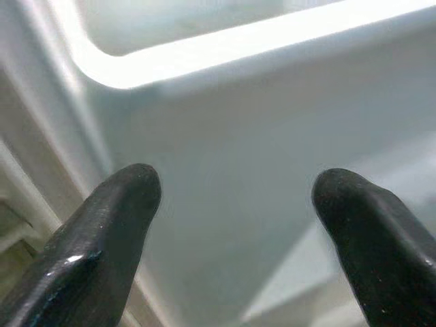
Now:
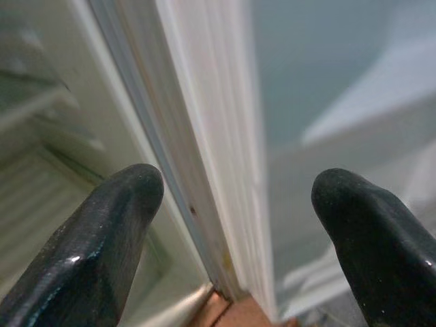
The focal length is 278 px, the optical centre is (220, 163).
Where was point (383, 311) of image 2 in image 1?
on the gripper
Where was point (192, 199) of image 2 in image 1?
out of view
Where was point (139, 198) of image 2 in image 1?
on the gripper
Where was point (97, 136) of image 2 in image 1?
hidden
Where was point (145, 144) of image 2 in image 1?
hidden
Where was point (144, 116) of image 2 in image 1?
hidden
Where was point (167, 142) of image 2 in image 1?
hidden
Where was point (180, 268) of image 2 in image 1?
out of view
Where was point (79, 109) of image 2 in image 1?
hidden
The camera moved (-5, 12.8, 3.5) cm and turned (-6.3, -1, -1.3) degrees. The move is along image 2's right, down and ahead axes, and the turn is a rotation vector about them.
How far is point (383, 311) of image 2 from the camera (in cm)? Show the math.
Match in image 1: it moves with the camera, so can't triangulate
Depth ≈ 6.7 cm
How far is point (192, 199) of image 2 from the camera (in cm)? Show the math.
Match in image 1: out of view, so can't triangulate
Depth ≈ 33.2 cm
